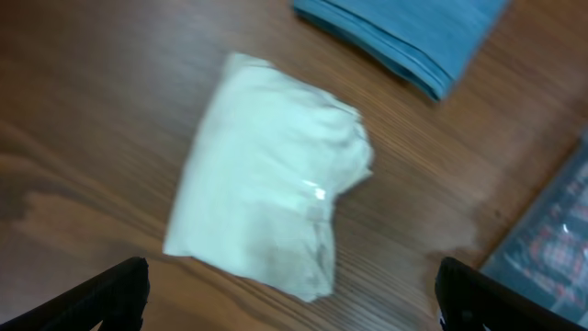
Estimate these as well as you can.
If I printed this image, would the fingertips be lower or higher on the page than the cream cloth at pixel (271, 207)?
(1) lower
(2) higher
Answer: 1
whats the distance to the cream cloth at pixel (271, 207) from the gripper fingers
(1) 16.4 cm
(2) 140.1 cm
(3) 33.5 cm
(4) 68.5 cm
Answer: 1
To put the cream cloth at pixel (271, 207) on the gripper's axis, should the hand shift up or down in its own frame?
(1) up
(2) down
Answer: 2
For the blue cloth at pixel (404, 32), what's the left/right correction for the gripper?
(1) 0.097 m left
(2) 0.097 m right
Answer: 2
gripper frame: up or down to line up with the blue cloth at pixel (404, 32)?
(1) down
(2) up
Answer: 2
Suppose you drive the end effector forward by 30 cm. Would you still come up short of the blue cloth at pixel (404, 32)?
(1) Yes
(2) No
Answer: 2
